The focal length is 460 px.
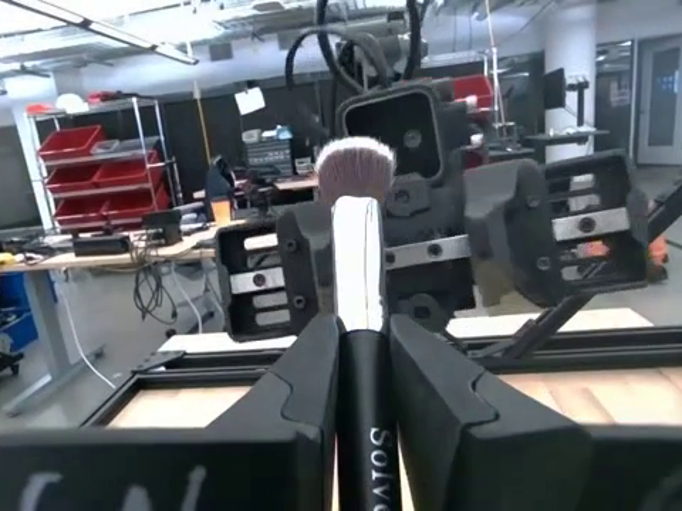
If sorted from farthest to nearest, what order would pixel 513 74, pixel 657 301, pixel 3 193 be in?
pixel 3 193 → pixel 513 74 → pixel 657 301

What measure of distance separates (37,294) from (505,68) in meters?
3.990

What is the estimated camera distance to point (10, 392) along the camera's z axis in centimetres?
246.8

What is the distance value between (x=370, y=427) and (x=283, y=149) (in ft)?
14.920

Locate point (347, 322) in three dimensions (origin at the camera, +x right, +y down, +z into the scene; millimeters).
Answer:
(1, 15, 101)

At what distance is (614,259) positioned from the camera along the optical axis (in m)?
0.194

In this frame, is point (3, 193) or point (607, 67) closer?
point (607, 67)

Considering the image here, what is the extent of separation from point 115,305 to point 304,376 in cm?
395.2

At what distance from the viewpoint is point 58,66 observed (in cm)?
462.5

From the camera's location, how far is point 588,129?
3.548m

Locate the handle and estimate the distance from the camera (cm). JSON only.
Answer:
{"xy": [360, 371], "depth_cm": 9.5}

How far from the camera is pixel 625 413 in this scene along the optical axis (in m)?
0.482

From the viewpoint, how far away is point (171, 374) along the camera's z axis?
63.2 cm

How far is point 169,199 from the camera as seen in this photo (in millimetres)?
4800

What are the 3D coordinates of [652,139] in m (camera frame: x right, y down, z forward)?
(2.784, -1.036, 4.208)

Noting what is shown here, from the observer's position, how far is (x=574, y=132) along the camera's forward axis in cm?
350.6

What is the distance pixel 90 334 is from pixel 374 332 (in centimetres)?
345.7

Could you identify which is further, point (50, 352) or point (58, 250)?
point (50, 352)
